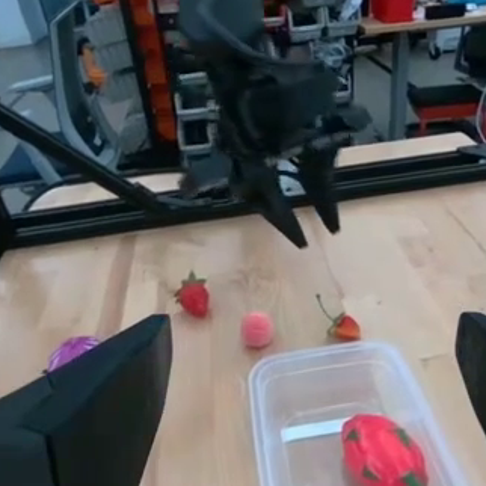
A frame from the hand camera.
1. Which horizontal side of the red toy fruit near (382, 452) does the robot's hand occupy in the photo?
Left
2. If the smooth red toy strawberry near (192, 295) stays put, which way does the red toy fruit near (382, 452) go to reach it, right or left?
Left
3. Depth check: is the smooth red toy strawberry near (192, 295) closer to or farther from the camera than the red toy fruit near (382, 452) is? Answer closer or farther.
Farther
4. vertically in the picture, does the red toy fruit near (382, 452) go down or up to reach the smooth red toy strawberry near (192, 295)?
Up
